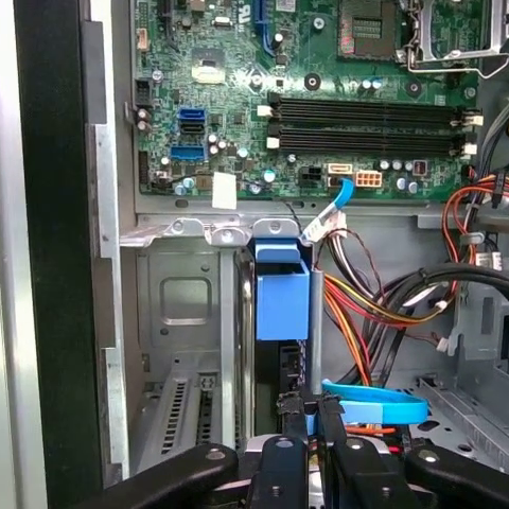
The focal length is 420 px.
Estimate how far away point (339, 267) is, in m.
0.298
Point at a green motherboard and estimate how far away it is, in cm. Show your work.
Pixel: (292, 95)
Edges: (135, 100), (475, 100)
Size in the image = 475 − 135 = 340 px
True size ≈ 24.0 cm
Depth = focal length × true size / size in the image = 420 × 24.0 / 340 = 29.6 cm
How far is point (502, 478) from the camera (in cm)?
9.9
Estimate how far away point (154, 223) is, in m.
0.292
